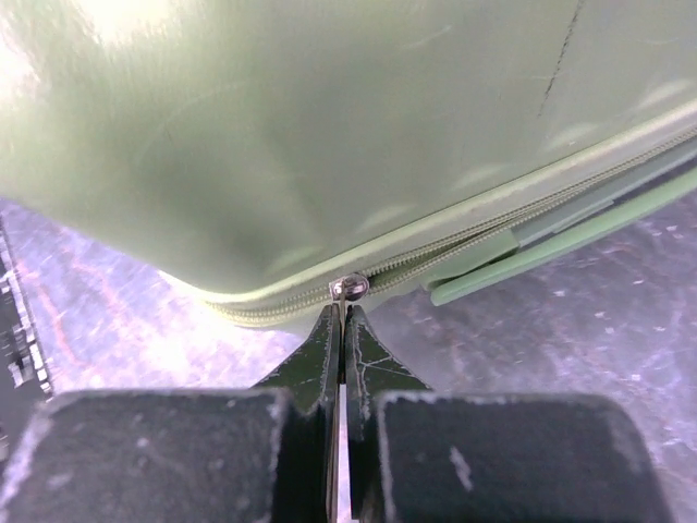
Say how far the point at <105, 377> is from the point at <58, 424>. Give it in inches. Around 11.9 inches
Please estimate how far the point at <510, 336> lies from the point at <532, 472>. Give it in inches. Around 9.9 inches
does the camera sit more than 20 inches from the point at <510, 336> No
Need to know the nearer one: the point at <141, 291> or the point at <293, 409>. The point at <293, 409>
How far into the scene is the point at <532, 472>, counting from the camera in inches? Around 1.2 inches
Report the point-to-point distance between the point at <141, 291> and the point at <253, 350>. Give it in inches. Around 3.7 inches
